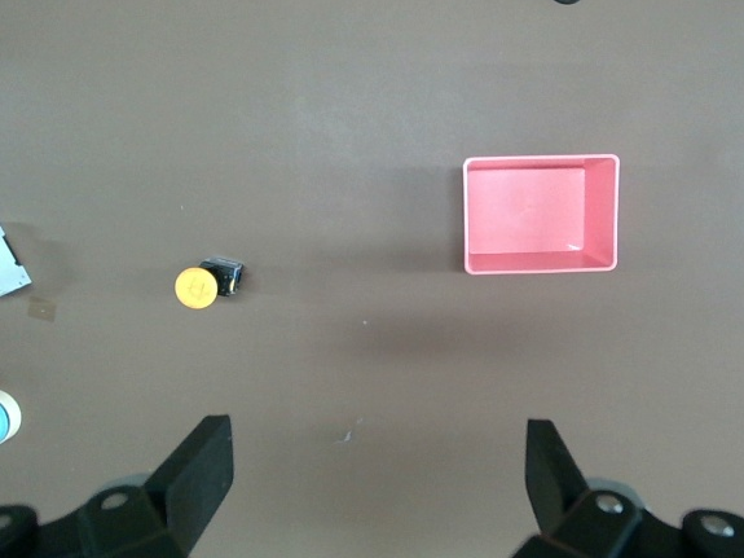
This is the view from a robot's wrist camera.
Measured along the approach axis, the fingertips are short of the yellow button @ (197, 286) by 11.8in.
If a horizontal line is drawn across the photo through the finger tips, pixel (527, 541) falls below it.
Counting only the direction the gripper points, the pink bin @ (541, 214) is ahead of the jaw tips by 14.9in.
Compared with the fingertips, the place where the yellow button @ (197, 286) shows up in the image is higher.
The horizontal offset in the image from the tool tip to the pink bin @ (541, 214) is 5.8in to the right.
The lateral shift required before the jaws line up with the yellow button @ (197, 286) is 7.5in to the left.
